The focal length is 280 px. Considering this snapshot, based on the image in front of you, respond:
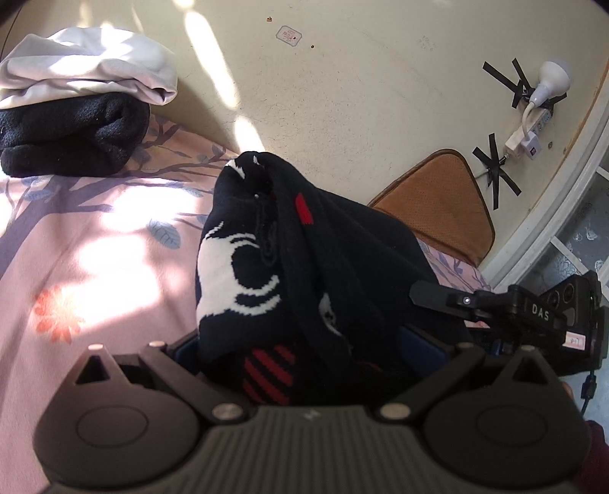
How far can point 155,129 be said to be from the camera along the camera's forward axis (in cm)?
32.4

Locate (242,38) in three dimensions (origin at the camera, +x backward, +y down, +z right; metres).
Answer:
(-0.294, -0.308, -0.097)

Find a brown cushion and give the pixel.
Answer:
(437, 201)

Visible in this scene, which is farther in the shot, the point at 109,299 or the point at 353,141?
the point at 353,141

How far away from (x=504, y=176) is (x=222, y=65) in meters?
0.614

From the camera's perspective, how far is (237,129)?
0.382 m

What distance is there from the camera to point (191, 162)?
309 mm

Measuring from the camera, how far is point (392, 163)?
46.6 centimetres

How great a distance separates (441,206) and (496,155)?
18.5cm

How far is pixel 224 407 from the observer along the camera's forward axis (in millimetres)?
61

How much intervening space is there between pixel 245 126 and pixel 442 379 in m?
0.413

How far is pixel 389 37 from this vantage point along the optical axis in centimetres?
32.4

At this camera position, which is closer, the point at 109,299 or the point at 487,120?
the point at 109,299

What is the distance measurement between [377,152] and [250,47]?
0.268 metres

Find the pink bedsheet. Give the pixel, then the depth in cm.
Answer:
(76,266), 12.0 cm

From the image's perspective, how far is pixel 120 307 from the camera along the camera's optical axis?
12.4cm

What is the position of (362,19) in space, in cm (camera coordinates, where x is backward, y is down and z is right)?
(-30.0, -35.8, 7.5)

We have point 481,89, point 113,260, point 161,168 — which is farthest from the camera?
point 481,89

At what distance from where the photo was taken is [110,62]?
0.445 feet
